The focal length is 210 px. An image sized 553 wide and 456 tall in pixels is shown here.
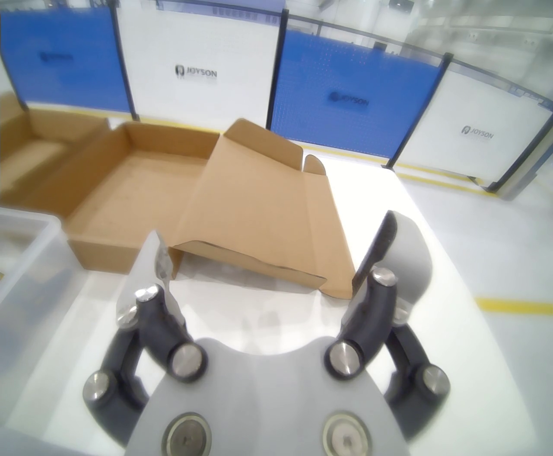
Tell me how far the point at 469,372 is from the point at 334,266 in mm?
219

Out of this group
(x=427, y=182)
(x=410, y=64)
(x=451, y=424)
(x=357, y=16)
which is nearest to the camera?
(x=451, y=424)

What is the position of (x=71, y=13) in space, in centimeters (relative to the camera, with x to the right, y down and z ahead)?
(-178.9, -188.8, 162.2)

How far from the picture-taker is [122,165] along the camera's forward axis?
1.421 feet

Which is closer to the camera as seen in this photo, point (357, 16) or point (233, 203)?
point (233, 203)

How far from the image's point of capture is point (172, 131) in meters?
0.456

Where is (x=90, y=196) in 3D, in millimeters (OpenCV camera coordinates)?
(-319, -43, 361)

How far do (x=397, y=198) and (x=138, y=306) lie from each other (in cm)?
56.0

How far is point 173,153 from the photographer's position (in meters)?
0.488

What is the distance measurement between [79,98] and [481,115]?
4.349m

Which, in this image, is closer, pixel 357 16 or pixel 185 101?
pixel 357 16

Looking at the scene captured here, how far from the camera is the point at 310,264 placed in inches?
12.27

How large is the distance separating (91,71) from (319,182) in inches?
111.17

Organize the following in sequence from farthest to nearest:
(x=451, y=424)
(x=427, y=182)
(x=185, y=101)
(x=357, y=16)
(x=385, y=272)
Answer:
(x=427, y=182)
(x=185, y=101)
(x=357, y=16)
(x=451, y=424)
(x=385, y=272)

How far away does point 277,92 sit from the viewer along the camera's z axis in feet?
6.576

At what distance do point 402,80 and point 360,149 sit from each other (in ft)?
2.440

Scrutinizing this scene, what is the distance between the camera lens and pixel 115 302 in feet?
0.816

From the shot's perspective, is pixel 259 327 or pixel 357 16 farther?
pixel 357 16

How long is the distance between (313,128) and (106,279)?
2.333m

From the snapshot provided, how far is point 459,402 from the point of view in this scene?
0.714 feet

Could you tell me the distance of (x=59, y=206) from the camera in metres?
0.310

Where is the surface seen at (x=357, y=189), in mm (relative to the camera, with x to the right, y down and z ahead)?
(213, -75, 500)

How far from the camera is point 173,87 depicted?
204.5 centimetres
